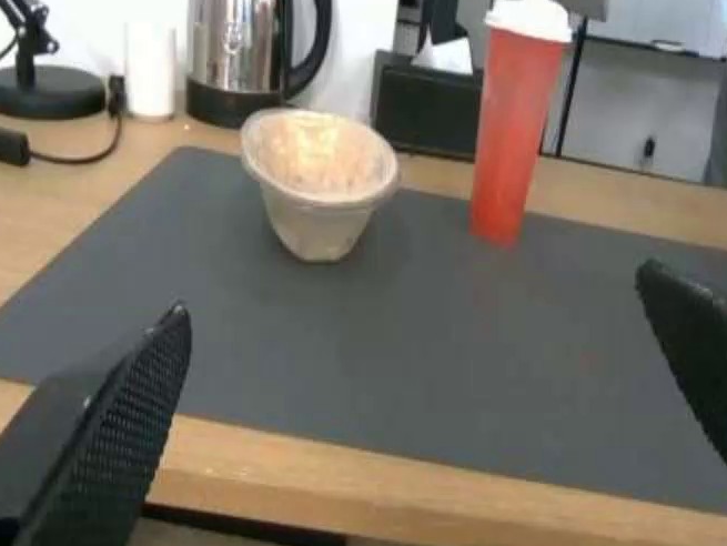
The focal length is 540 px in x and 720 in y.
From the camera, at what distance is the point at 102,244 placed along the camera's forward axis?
0.48 metres

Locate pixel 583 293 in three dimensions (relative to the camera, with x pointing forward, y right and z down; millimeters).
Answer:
(538, 218, 15)

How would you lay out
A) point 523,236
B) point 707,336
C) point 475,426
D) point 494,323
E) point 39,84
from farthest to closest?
1. point 39,84
2. point 523,236
3. point 494,323
4. point 475,426
5. point 707,336

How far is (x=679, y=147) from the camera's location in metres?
3.13

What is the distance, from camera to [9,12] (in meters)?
0.71

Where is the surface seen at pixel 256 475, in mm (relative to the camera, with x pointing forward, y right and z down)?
(308, -59, 85)

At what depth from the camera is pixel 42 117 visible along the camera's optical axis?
2.317ft

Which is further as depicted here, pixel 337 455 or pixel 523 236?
pixel 523 236

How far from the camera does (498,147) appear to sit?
565mm

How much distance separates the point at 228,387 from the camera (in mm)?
361

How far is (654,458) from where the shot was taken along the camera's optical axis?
363 mm

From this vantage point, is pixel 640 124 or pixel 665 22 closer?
pixel 665 22

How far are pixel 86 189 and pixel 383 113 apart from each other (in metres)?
0.41

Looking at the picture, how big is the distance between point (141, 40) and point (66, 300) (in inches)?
15.91

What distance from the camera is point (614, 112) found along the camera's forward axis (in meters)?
3.10

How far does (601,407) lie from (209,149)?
20.79 inches

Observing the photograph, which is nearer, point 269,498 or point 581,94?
point 269,498

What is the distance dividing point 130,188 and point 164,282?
0.588 ft

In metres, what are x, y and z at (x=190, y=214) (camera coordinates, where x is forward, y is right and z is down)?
(0.552, -0.175, -0.044)

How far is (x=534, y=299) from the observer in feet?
1.69

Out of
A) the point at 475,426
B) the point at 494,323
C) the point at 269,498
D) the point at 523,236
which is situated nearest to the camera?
the point at 269,498

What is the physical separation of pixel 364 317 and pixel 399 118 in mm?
409

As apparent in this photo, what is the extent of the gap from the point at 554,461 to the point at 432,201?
367 mm
